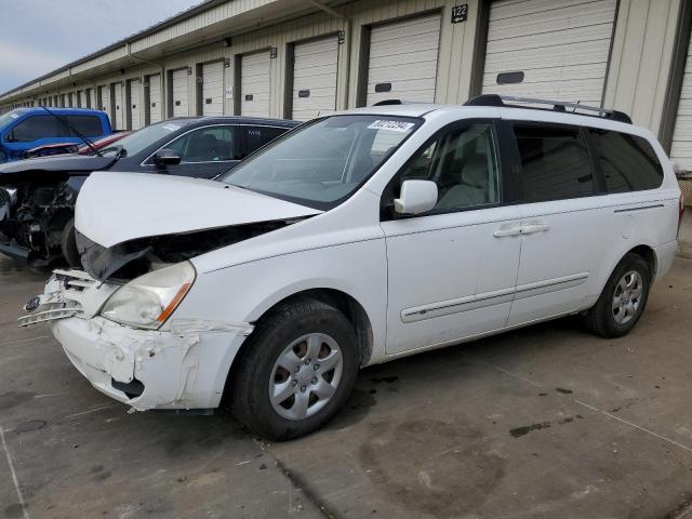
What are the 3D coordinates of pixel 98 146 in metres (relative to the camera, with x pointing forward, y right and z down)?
(7.72, -3.41, -1.56)

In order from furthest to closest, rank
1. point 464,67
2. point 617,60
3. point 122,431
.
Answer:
point 464,67 > point 617,60 > point 122,431

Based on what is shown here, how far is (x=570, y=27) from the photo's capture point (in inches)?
323

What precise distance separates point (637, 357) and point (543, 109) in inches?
77.6

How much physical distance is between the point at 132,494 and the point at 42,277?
14.5 ft

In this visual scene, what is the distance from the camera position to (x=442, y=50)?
9898mm

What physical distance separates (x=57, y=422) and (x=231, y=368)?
3.64 ft

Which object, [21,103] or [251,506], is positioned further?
[21,103]

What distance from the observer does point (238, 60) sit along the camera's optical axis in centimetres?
1616

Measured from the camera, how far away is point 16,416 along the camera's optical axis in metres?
3.02

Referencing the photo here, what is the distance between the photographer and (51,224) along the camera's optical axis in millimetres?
5566

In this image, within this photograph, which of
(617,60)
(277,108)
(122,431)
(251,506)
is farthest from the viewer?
(277,108)

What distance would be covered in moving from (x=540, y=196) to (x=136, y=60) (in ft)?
70.3

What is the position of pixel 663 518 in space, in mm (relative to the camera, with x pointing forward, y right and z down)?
(2361, 1341, 1095)

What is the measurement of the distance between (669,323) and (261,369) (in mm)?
4049

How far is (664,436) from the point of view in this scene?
3.03m

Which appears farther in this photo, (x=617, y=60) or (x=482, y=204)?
(x=617, y=60)

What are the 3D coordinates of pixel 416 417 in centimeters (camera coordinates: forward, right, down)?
(314, 40, 89)

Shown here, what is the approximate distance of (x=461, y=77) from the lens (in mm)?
9609

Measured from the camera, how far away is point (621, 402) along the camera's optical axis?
11.2ft

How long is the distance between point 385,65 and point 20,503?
1048cm

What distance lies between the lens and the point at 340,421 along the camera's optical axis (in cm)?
307

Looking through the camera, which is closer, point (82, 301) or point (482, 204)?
point (82, 301)
